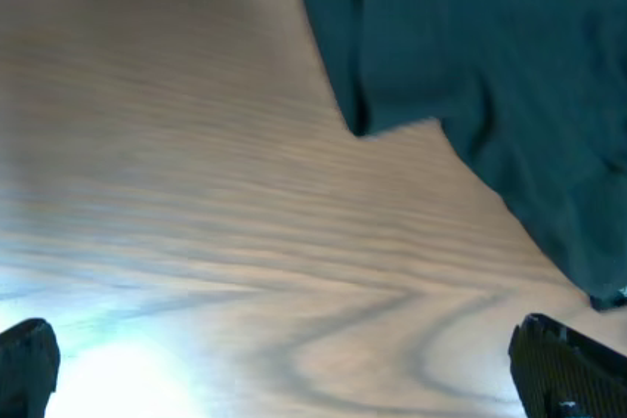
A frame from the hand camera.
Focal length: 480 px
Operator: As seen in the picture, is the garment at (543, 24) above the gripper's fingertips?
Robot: yes
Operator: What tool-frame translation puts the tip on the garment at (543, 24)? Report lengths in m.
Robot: right: 0.189, up: 0.016, forward: 0.291
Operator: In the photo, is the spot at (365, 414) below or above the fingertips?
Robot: below
